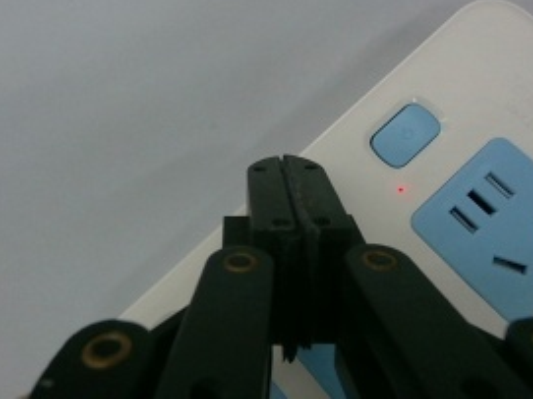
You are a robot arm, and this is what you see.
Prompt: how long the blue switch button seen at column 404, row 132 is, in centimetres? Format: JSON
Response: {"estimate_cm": 1.9}

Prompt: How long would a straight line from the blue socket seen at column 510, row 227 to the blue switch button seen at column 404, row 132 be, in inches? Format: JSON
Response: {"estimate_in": 1.4}

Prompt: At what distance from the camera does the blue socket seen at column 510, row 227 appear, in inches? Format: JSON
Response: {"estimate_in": 4.2}

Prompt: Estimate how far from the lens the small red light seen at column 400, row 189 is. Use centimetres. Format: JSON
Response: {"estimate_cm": 11.1}

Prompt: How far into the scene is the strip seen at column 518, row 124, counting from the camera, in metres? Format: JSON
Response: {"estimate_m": 0.112}

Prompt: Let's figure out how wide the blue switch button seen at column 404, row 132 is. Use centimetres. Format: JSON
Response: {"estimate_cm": 1.1}

